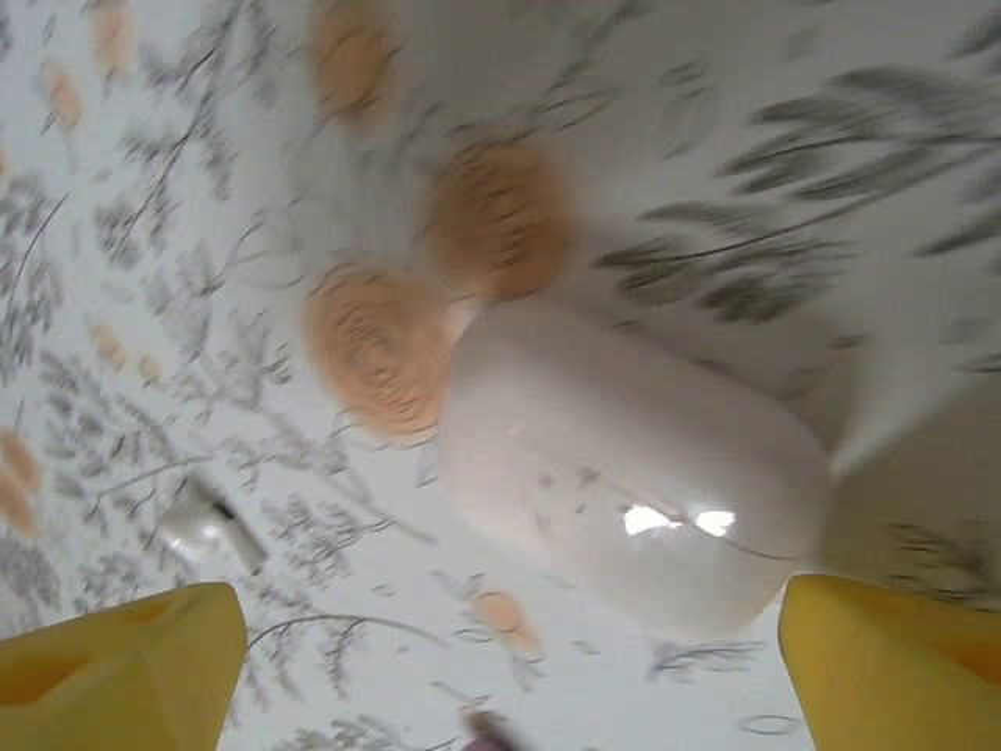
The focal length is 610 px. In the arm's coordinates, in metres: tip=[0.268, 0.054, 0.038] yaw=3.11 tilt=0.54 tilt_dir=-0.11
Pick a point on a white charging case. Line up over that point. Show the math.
White charging case: pixel (626, 468)
Where the gripper would land: (542, 568)
Gap right in the picture ≈ 0.013 m
Gap up in the picture ≈ 0.022 m
Picture right, in the arm's axes = (cos(yaw), sin(yaw)) = (cos(3.11), sin(3.11)) = (-1.000, 0.032)
Picture up, in the arm's axes = (-sin(yaw), cos(yaw)) = (-0.032, -1.000)
Move = gap right × picture right + gap up × picture up = 0.013 × (-1.000, 0.032) + 0.022 × (-0.032, -1.000) = (-0.014, -0.022) m
New position = tip + move = (0.268, 0.054) + (-0.014, -0.022) = (0.254, 0.032) m
Length of the move = √((-0.014)² + (-0.022)²) = 0.026 m
Lined up before moving (within 0.02 m)? 0.026 ≥ 0.02, so no
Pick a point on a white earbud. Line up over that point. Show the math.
White earbud: pixel (211, 529)
Where the gripper would land: (542, 568)
Gap right in the picture ≈ -0.115 m
Gap up in the picture ≈ -0.042 m (measured in the arm's xy plane; from this camera angle, the point appears above the landing spot)
Picture right, in the arm's axes = (cos(yaw), sin(yaw)) = (cos(3.11), sin(3.11)) = (-1.000, 0.032)
Picture up, in the arm's axes = (-sin(yaw), cos(yaw)) = (-0.032, -1.000)
Move = gap right × picture right + gap up × picture up = -0.115 × (-1.000, 0.032) + (-0.042) × (-0.032, -1.000) = (0.116, 0.038) m
New position = tip + move = (0.268, 0.054) + (0.116, 0.038) = (0.384, 0.092) m
Length of the move = √(0.116² + 0.038²) = 0.122 m
Lined up before moving (within 0.02 m)? 0.122 ≥ 0.02, so no
